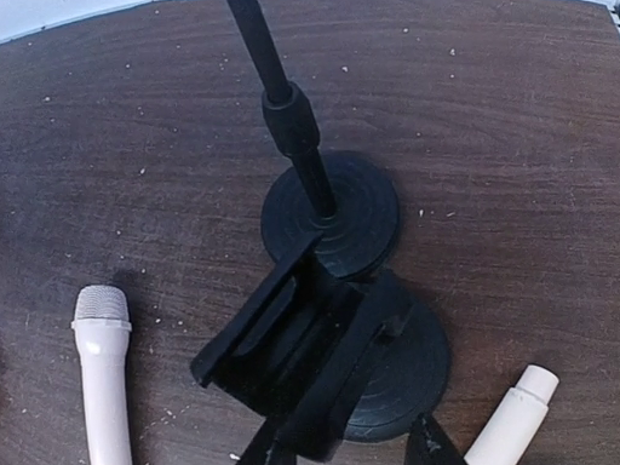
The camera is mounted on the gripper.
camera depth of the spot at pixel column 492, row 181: 312 mm
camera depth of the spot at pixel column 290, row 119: 192 mm
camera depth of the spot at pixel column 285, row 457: 86 mm
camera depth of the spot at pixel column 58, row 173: 408 mm
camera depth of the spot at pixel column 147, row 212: 362 mm
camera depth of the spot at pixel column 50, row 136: 439 mm
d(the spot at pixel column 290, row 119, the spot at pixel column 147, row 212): 224 mm
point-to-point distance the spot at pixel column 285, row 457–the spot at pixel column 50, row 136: 507 mm
